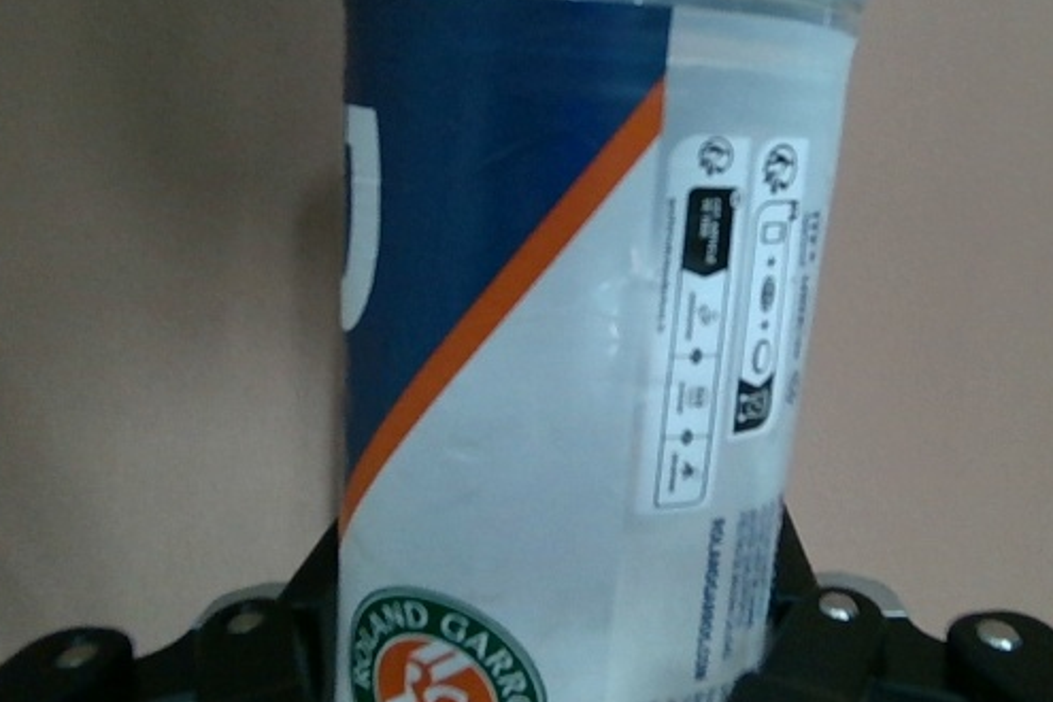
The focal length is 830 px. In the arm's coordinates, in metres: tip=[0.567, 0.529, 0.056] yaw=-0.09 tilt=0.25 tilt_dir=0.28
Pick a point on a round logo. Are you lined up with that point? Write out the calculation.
Round logo: at (437, 671)
Going straight down, the gripper lands at: (565, 528)
Gap right in the image ~ -0.026 m
Gap up in the image ~ 0.006 m, ignoring height (the point only appears below the landing spot because of the viewpoint)
Image right, in the arm's axes = (cos(yaw), sin(yaw)) = (cos(-0.09), sin(-0.09)) = (0.996, -0.090)
Image up, in the arm's axes = (-sin(yaw), cos(yaw)) = (0.090, 0.996)
Move = gap right * image right + gap up * image up = -0.026 * (0.996, -0.090) + 0.006 * (0.090, 0.996) = (-0.025, 0.008) m
New position = tip + move = (0.567, 0.529) + (-0.025, 0.008) = (0.542, 0.537) m
Distance to move = sqrt((-0.025)**2 + 0.008**2) = 0.026 m
Lined up (within 0.02 m)? 0.026 >= 0.02, so no
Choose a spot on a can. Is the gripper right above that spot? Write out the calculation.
Can: at (594, 113)
Going straight down, the gripper lands at: (565, 528)
Gap right in the image ~ -0.008 m, ignoring height (the point only appears right of the landing spot because of the viewpoint)
Gap up in the image ~ 0.075 m
Image right, in the arm's axes = (cos(yaw), sin(yaw)) = (cos(-0.09), sin(-0.09)) = (0.996, -0.090)
Image up, in the arm's axes = (-sin(yaw), cos(yaw)) = (0.090, 0.996)
Move = gap right * image right + gap up * image up = -0.008 * (0.996, -0.090) + 0.075 * (0.090, 0.996) = (-0.001, 0.075) m
New position = tip + move = (0.567, 0.529) + (-0.001, 0.075) = (0.566, 0.604) m
Distance to move = sqrt((-0.001)**2 + 0.075**2) = 0.075 m
Lined up (within 0.02 m)? 0.075 >= 0.02, so no
